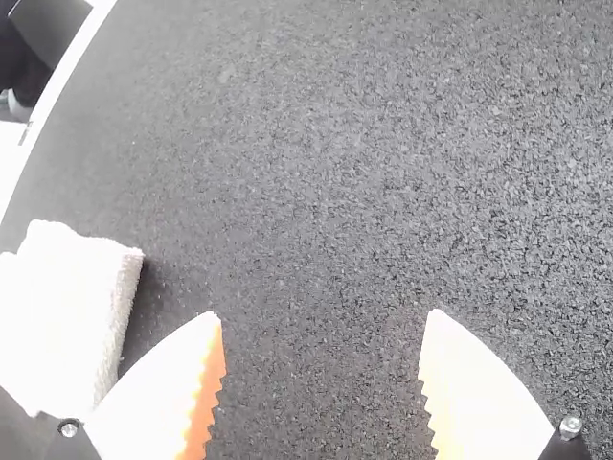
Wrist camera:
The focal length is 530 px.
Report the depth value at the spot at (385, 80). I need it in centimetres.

23.6

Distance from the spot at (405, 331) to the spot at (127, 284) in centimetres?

17.7

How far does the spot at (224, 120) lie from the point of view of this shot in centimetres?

30.8

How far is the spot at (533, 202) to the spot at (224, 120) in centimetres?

19.8

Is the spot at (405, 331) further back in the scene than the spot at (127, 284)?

No.

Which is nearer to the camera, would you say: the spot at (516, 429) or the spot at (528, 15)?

spot at (516, 429)

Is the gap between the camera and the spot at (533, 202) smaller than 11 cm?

No.

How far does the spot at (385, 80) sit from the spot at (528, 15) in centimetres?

7.8

